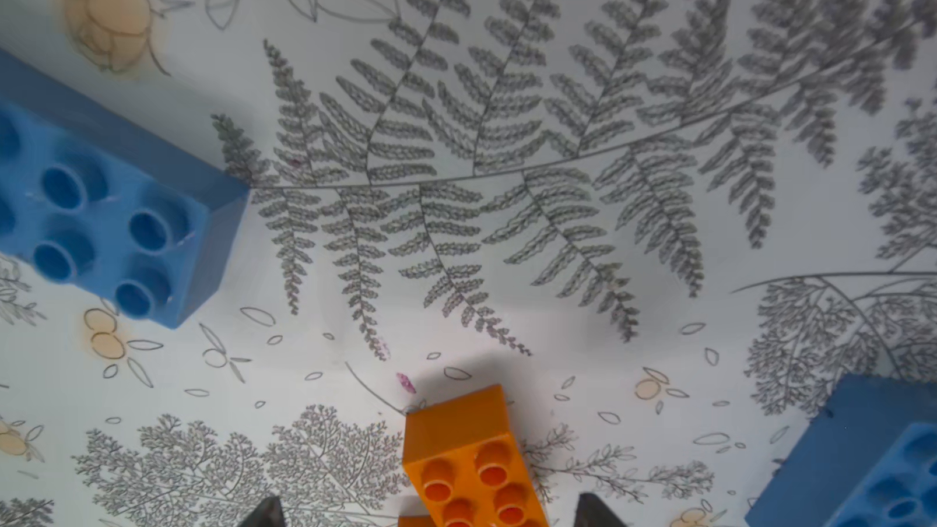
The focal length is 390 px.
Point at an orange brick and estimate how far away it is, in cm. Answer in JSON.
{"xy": [463, 463], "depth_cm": 10.8}
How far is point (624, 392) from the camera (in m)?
0.120
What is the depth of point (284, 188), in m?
0.095
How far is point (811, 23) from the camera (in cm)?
7.9
